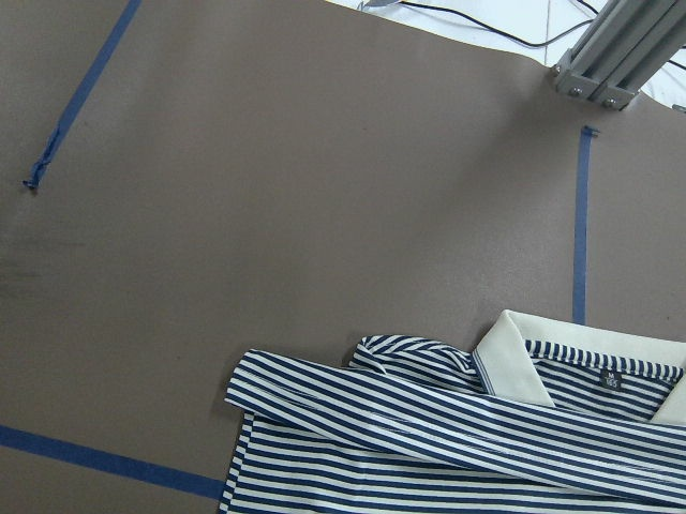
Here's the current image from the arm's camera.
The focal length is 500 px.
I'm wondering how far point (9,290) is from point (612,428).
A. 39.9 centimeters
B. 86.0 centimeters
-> A.
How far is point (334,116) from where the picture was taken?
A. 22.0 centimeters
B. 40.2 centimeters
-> B.
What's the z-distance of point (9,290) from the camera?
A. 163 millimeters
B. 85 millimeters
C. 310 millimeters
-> C.
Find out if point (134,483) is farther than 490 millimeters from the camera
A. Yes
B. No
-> B.
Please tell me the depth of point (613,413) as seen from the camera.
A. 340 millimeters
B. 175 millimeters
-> A.
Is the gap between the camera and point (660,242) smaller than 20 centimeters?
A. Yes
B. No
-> B.
